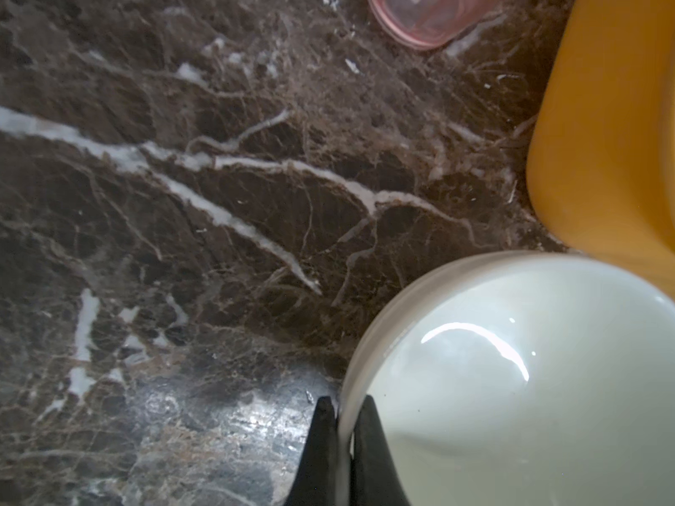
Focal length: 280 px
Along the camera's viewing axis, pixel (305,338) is 13.1cm out.
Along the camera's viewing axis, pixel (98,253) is 11.2cm out.
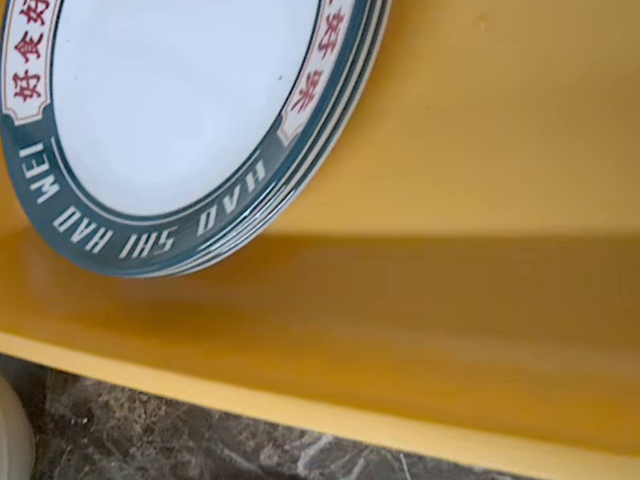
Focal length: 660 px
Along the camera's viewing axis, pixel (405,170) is 25.2cm out.
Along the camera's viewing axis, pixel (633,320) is 21.5cm out.
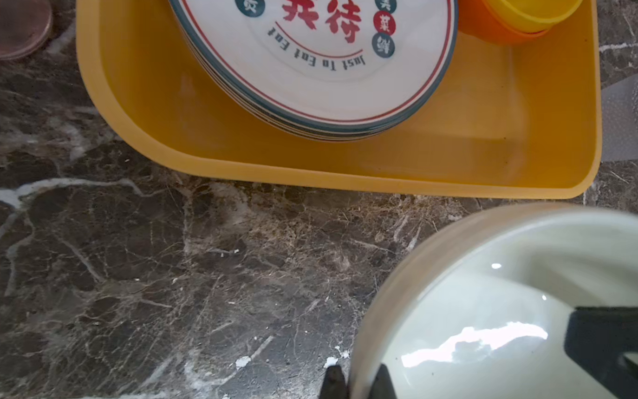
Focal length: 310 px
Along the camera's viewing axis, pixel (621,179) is 35.2cm out.
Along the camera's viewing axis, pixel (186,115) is 21.7cm out.
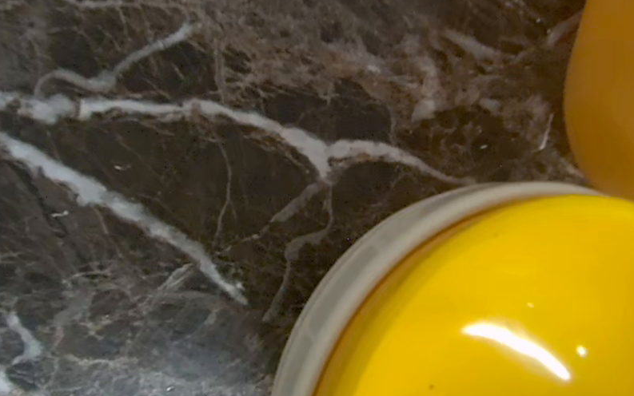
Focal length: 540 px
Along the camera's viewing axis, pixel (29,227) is 14.3cm out.
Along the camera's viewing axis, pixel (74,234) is 14.7cm out.
